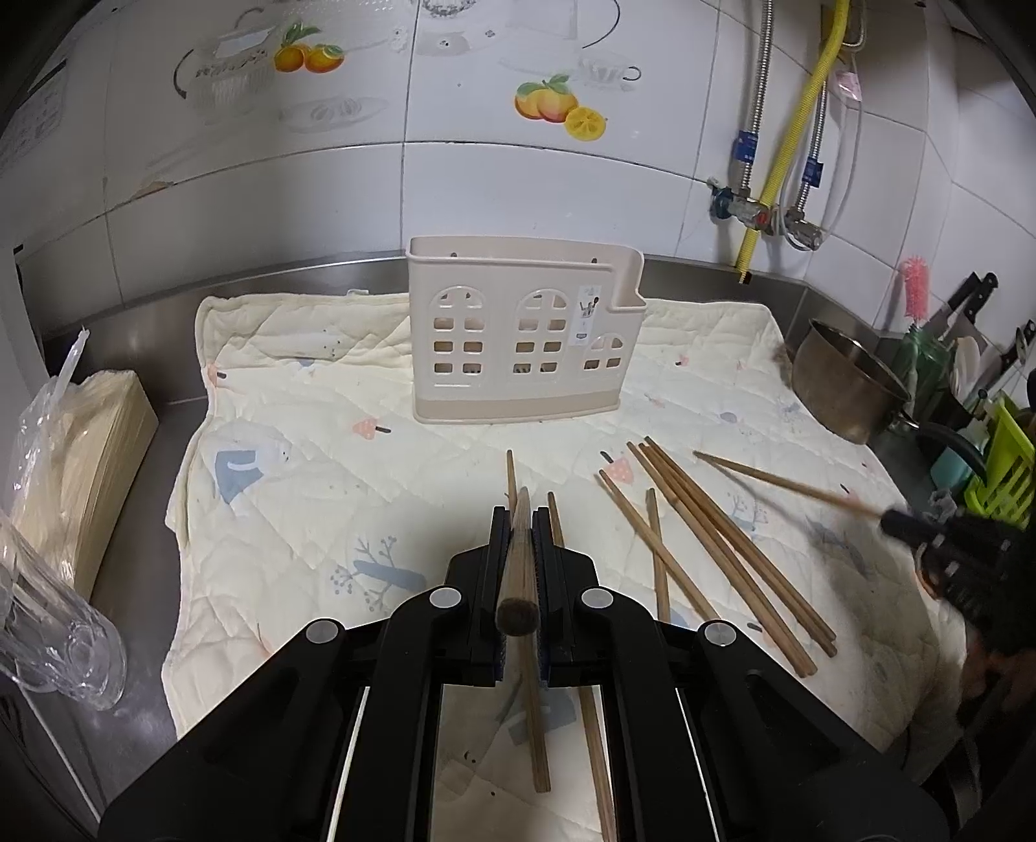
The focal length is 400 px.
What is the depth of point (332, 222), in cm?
30.9
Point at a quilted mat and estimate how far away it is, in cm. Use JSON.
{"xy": [311, 467], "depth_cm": 27.1}
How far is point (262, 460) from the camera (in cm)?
26.0
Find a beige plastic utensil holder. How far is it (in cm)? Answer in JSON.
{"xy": [518, 330], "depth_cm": 28.8}
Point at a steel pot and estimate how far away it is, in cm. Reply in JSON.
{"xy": [842, 383], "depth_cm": 35.7}
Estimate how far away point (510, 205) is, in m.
0.356
